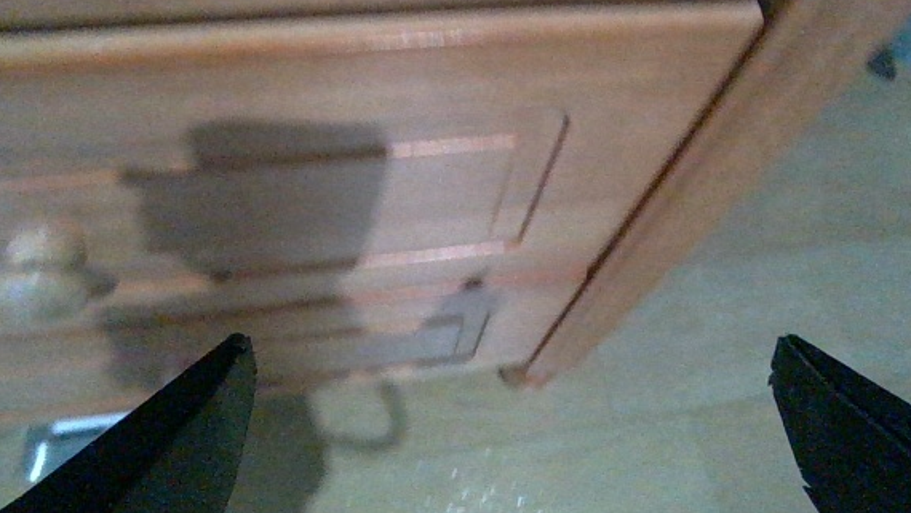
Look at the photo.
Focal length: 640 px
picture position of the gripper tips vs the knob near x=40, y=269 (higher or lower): lower
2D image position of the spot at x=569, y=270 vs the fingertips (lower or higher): higher
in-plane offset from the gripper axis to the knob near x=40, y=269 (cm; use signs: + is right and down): [-13, 4]
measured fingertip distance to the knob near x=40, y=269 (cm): 16
